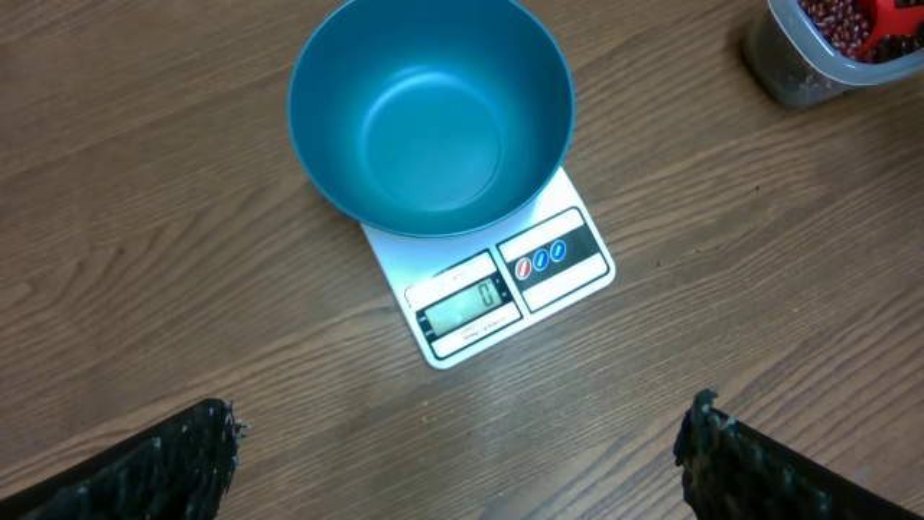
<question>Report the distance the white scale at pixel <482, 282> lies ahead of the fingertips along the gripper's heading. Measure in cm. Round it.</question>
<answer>22 cm</answer>
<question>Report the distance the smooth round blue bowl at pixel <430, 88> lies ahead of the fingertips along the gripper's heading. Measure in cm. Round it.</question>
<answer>29 cm</answer>
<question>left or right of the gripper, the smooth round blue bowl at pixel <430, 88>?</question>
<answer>left</answer>
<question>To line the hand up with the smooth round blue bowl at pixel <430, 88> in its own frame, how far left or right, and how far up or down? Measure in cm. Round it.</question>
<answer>2 cm left, then 3 cm up</answer>
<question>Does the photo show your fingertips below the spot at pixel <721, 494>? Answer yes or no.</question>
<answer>no</answer>
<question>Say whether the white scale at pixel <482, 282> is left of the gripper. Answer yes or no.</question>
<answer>no</answer>
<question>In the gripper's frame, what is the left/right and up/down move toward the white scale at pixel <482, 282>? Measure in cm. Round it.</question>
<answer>1 cm right, then 9 cm down</answer>
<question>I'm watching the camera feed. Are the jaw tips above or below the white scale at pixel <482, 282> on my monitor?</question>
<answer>below</answer>
